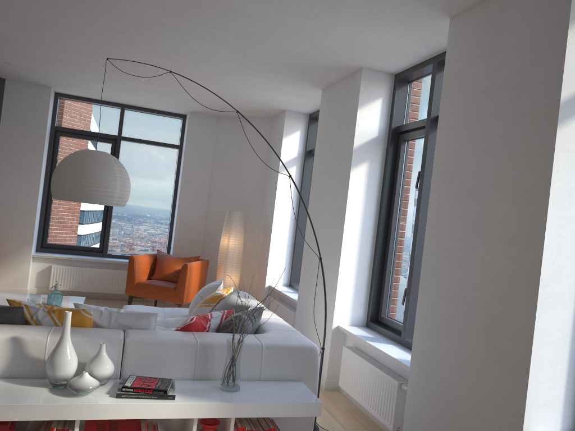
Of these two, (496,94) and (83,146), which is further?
(83,146)

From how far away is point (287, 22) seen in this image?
3.77m

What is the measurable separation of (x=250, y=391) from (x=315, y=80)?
134 inches

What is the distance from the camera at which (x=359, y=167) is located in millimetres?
4625

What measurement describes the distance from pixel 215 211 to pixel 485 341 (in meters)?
5.57

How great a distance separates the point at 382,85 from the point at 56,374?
3592mm

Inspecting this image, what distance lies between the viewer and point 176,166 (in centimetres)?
813

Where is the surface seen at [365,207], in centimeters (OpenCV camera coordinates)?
(73, -8, 465)

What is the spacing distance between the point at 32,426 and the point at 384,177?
338 centimetres

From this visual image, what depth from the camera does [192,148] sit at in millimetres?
7747

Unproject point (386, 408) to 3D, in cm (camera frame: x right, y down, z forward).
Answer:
(73, 142, 364)

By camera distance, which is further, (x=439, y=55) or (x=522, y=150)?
(x=439, y=55)

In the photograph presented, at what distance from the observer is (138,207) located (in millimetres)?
7969

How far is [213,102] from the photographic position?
6850 millimetres

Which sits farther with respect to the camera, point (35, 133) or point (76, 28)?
point (35, 133)

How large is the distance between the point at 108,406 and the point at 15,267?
5.41 m

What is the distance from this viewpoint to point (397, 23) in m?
3.55

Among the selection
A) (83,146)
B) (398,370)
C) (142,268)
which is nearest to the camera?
(398,370)

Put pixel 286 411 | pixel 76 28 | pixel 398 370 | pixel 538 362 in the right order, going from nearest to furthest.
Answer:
pixel 538 362, pixel 286 411, pixel 398 370, pixel 76 28

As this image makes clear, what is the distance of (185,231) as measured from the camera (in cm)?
775

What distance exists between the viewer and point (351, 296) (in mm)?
4639

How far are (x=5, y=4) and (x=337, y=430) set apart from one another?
429 cm

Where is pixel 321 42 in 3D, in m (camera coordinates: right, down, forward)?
(0.28, -1.43, 4.10)
